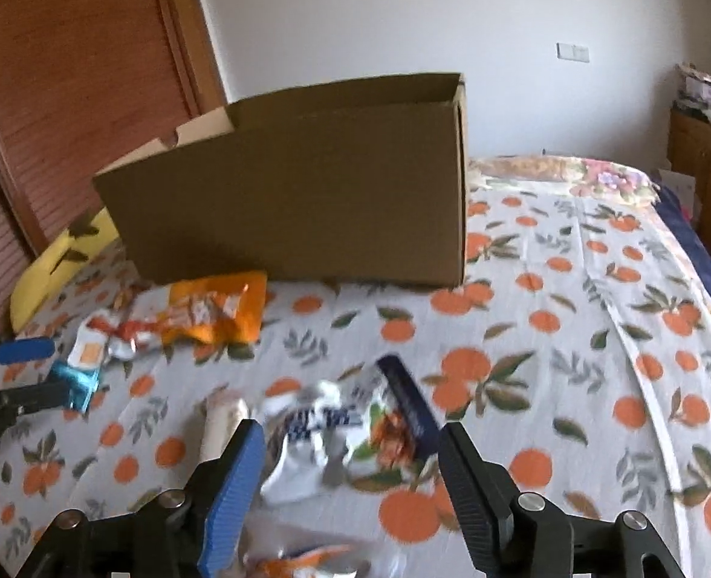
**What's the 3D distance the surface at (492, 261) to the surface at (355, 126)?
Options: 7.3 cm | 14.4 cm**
14.4 cm

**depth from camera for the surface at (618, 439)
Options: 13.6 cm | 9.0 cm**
13.6 cm

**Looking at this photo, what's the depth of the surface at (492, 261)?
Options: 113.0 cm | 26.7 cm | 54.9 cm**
26.7 cm

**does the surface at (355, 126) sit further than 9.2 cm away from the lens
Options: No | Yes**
Yes

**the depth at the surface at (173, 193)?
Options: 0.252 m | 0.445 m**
0.252 m

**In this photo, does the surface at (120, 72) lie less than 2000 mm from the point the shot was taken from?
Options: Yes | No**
Yes

